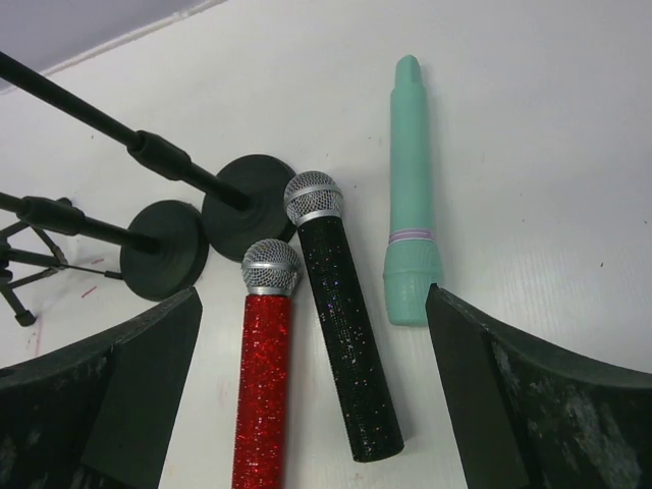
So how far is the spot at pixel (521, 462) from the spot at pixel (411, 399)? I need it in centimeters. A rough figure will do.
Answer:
I get 24 centimeters.
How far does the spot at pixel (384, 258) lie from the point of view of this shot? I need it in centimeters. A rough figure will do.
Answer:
Estimated at 34 centimeters.
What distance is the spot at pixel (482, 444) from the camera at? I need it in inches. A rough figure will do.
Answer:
It's roughly 4 inches from the lens.
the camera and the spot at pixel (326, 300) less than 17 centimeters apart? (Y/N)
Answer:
N
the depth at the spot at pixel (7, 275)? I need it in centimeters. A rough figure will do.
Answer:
About 39 centimeters from the camera.
